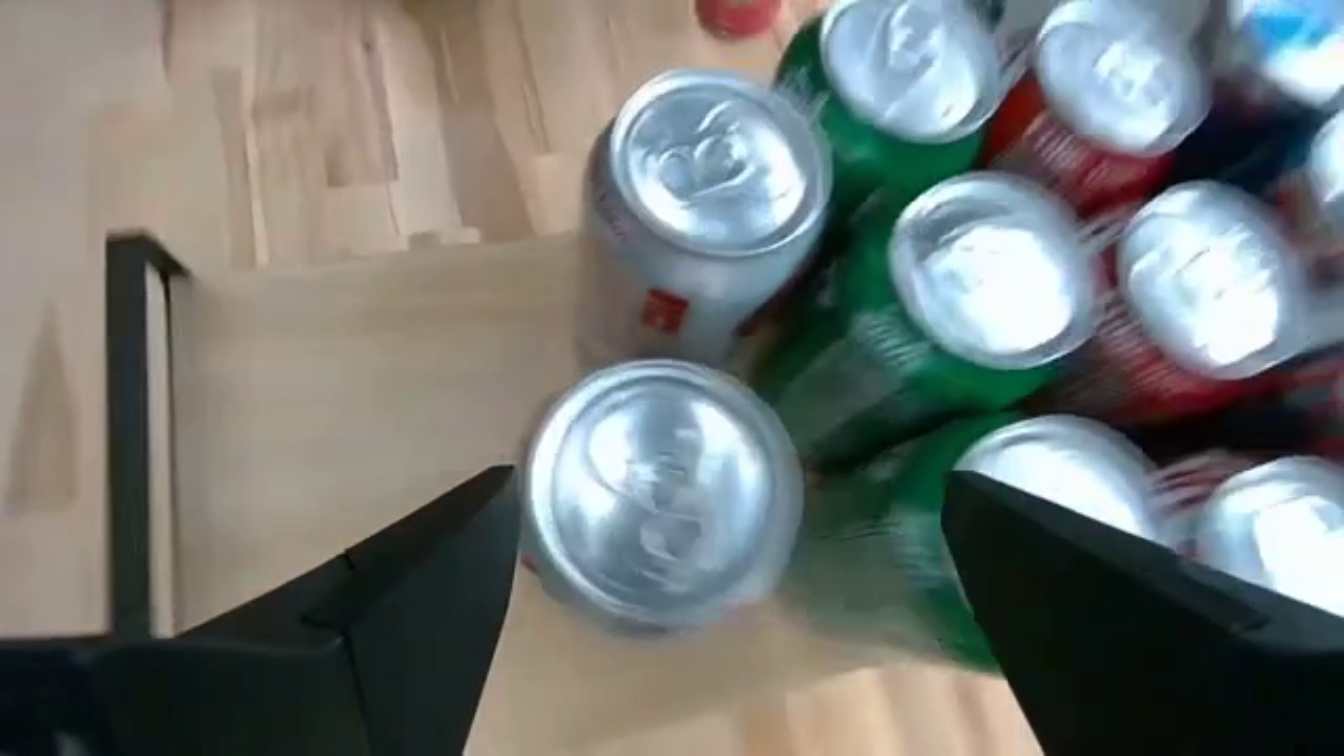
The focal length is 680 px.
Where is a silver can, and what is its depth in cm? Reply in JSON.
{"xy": [662, 494], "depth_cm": 14.3}
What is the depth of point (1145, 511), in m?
0.164
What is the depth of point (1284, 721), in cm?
5.4
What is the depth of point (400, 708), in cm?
6.8
